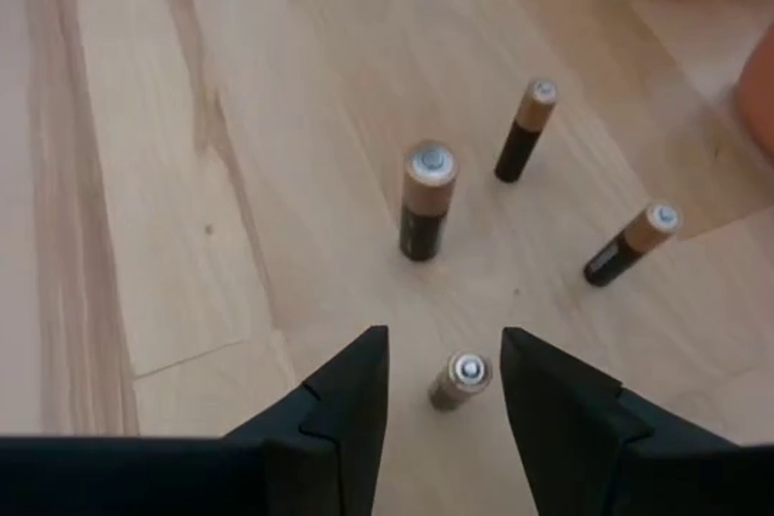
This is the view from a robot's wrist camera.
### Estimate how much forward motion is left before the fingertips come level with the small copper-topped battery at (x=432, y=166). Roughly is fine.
2 centimeters

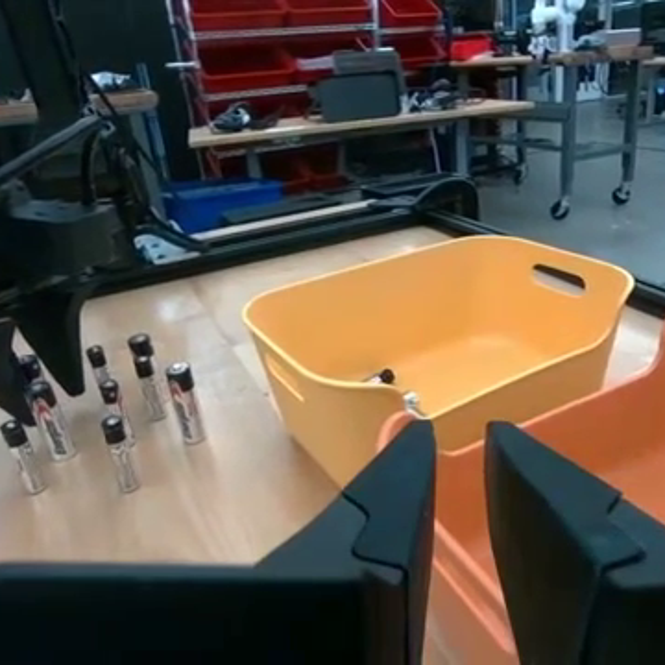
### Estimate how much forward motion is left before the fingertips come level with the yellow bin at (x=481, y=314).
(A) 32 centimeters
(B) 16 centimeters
A

